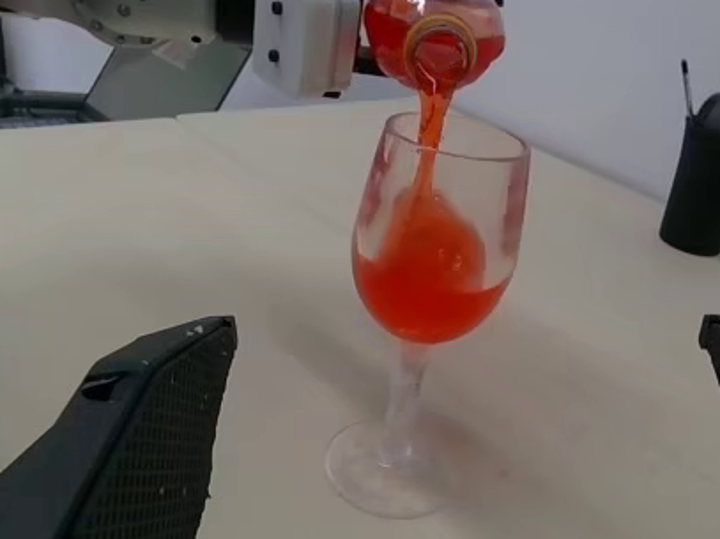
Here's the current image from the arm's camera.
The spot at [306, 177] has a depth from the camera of 66.6 centimetres.
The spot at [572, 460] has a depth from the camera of 36.4 centimetres.
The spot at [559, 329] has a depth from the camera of 48.0 centimetres.
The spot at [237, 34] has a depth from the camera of 33.6 centimetres.
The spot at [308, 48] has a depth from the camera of 28.2 centimetres.
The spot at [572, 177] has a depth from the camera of 76.7 centimetres.
